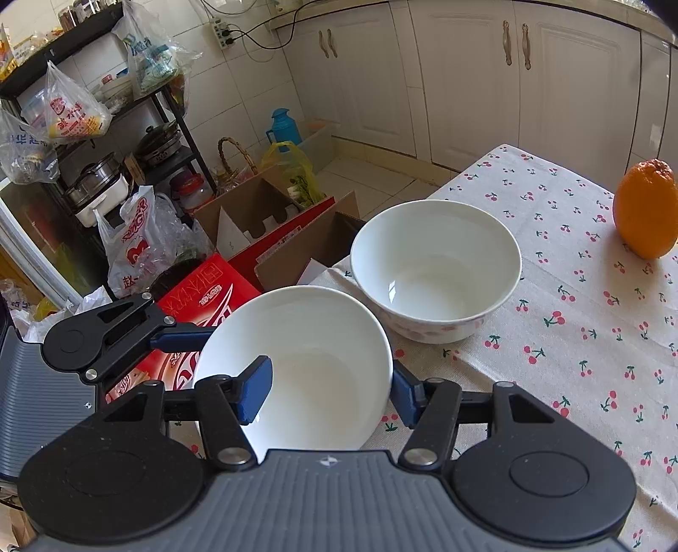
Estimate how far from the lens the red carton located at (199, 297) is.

about 51.2 cm

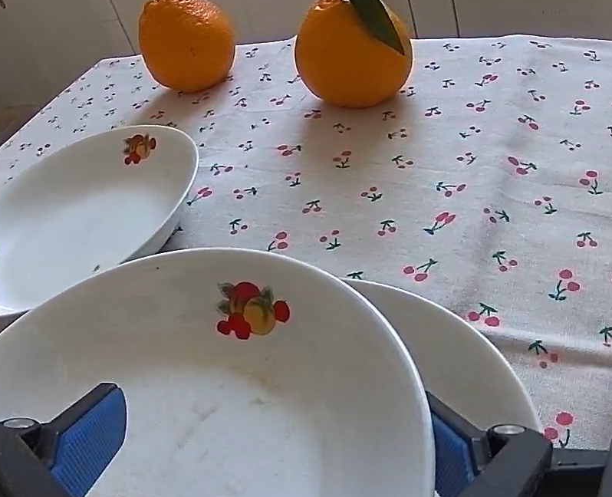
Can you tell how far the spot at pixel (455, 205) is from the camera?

about 29.1 cm

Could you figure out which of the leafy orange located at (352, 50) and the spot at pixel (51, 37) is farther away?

the spot at pixel (51, 37)

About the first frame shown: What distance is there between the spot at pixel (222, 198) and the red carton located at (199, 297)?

about 48.3 cm

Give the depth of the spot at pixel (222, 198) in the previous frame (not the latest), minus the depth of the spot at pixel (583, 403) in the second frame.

69.3 cm

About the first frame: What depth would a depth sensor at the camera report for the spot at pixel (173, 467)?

about 4.9 cm

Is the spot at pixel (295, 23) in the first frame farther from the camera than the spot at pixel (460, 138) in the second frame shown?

yes

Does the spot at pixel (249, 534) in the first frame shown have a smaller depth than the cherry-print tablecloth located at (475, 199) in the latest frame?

yes

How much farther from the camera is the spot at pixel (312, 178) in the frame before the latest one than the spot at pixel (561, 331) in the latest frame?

91.4 cm

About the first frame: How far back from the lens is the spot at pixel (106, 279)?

about 105.0 cm

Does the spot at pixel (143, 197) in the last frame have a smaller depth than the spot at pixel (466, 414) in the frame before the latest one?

no

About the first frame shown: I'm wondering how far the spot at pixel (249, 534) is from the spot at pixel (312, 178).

about 119.0 cm

